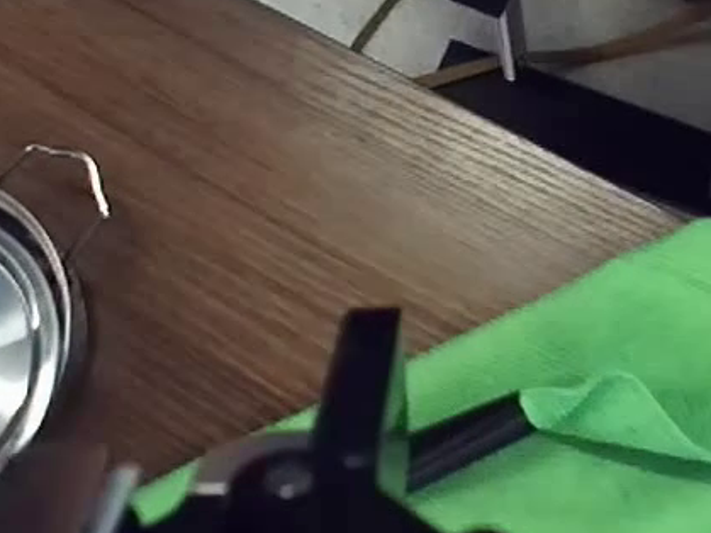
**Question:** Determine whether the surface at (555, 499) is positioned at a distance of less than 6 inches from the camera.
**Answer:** no

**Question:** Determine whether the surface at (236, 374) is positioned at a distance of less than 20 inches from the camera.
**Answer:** yes

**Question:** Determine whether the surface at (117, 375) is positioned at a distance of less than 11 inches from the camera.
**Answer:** no

